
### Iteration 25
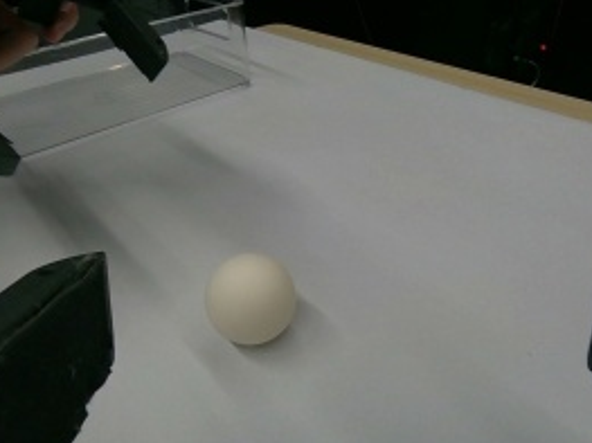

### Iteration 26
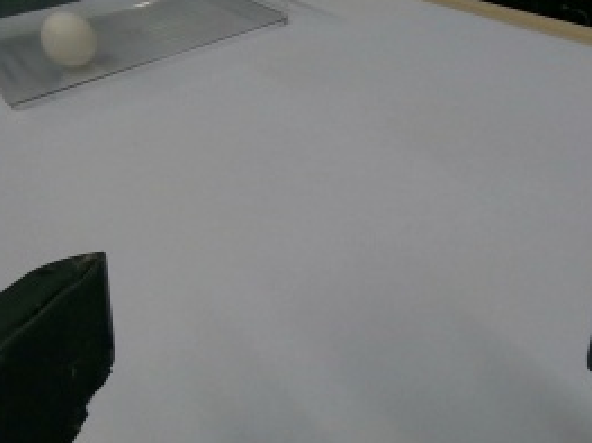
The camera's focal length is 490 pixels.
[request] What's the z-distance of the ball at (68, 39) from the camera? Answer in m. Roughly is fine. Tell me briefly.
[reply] 0.36 meters.
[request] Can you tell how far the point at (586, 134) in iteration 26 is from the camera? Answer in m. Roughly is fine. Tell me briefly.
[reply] It's roughly 0.29 meters from the lens.
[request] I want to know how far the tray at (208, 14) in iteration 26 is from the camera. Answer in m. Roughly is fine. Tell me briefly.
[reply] 0.45 meters from the camera.
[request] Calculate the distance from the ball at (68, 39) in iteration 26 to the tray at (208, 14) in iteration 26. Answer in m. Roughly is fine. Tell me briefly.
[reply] That's roughly 0.13 meters.
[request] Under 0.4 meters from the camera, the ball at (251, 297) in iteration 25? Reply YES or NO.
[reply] YES
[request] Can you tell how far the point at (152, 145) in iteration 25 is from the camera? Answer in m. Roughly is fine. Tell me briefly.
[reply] 0.39 meters.
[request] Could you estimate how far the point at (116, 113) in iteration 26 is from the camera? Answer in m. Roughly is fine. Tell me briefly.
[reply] Maybe 0.34 meters.
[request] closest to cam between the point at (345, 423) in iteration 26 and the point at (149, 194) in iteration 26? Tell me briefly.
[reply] It looks like the point at (345, 423) in iteration 26 is nearer.
